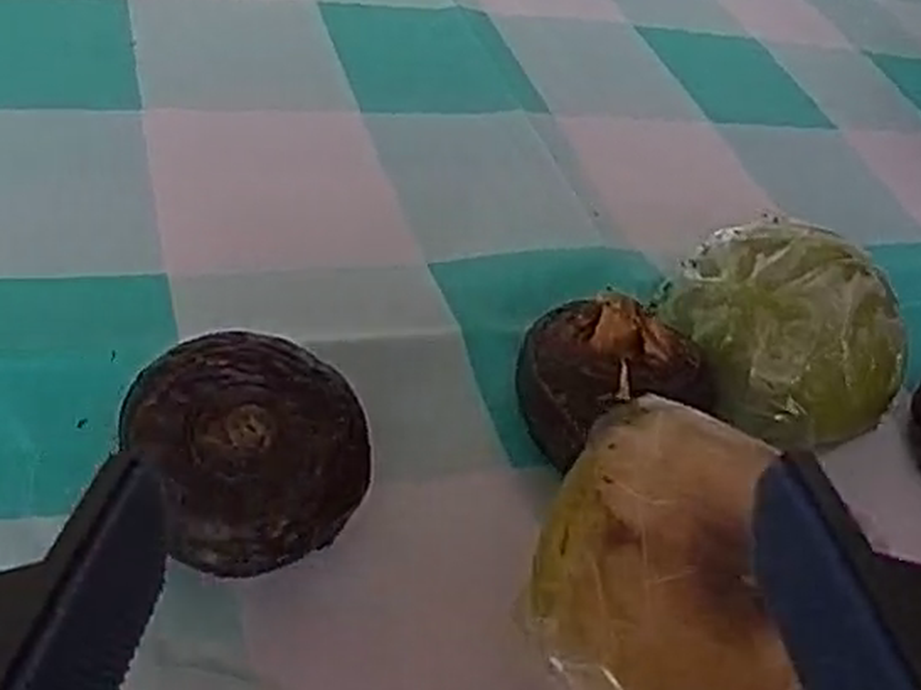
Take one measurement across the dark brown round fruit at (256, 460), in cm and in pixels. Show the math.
Actual size: about 3.8 cm
Edge pixels: (198, 337), (302, 556)
Size in the image = sqrt((302 - 198)^2 + (556 - 337)^2) = 242 px
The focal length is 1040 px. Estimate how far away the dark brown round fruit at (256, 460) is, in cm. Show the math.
Depth = focal length * actual size / size in the image = 1040 * 3.8 / 242 = 16.3 cm
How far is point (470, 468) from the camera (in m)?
0.188
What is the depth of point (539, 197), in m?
0.259
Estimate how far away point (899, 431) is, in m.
0.227
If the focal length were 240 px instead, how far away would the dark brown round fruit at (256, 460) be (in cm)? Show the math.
Depth = focal length * actual size / size in the image = 240 * 3.8 / 242 = 3.8 cm
